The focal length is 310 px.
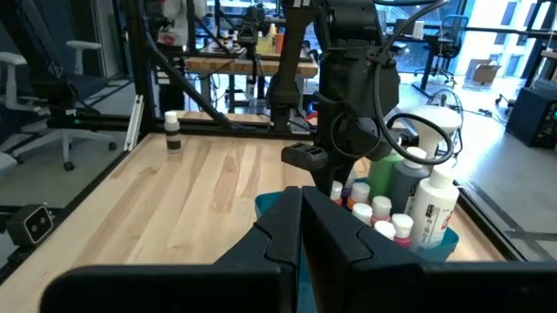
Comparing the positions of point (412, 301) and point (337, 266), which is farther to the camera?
point (337, 266)

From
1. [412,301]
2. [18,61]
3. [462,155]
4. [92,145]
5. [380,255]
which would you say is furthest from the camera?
[462,155]

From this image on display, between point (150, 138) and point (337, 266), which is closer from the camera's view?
point (337, 266)

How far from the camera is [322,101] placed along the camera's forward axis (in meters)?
0.411

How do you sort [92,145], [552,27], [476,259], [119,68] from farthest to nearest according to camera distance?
[119,68]
[552,27]
[92,145]
[476,259]

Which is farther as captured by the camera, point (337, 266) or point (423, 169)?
point (423, 169)

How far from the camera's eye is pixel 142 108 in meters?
0.795

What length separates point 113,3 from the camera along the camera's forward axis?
3.447m

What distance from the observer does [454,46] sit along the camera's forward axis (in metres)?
3.934

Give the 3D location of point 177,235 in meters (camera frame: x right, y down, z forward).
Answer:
(-0.162, 0.128, 0.498)

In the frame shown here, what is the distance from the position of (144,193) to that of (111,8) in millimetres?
3753

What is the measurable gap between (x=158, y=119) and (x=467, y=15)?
4614 mm

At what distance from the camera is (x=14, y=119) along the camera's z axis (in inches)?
94.17

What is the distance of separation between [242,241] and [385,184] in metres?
0.456

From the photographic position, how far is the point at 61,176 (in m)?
1.960

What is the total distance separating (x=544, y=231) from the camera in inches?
68.54

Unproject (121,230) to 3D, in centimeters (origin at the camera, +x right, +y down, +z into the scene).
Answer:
(-25.5, 12.0, 50.2)

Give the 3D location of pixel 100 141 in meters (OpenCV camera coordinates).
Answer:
(-1.426, -0.118, 2.444)

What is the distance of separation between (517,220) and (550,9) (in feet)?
8.337

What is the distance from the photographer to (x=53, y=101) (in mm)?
810

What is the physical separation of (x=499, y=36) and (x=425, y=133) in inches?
184.43

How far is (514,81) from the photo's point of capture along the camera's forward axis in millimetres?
4131

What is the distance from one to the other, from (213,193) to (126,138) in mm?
309
